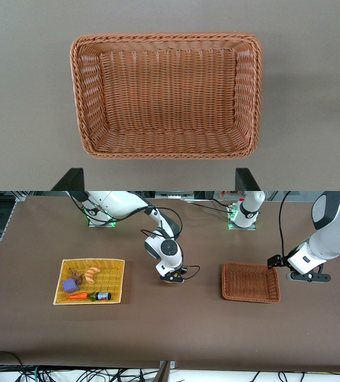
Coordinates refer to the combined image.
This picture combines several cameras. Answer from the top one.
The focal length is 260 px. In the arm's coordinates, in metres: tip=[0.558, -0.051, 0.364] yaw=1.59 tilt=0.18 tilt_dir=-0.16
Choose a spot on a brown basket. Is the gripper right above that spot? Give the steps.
Brown basket: pixel (164, 38)
Where the gripper would land: (176, 60)
Offset right in the picture ≈ -0.019 m
Offset up in the picture ≈ 0.050 m
Picture right, in the arm's axes = (cos(yaw), sin(yaw)) = (cos(1.59), sin(1.59)) = (-0.019, 1.000)
Picture up, in the arm's axes = (-sin(yaw), cos(yaw)) = (-1.000, -0.019)
Move = offset right × picture right + offset up × picture up = -0.019 × (-0.019, 1.000) + 0.050 × (-1.000, -0.019) = (-0.050, -0.020) m
New position = tip + move = (0.558, -0.051) + (-0.050, -0.020) = (0.508, -0.071) m
Length of the move = √((-0.050)² + (-0.020)²) = 0.054 m
Lined up (within 0.02 m)? 0.054 ≥ 0.02, so no
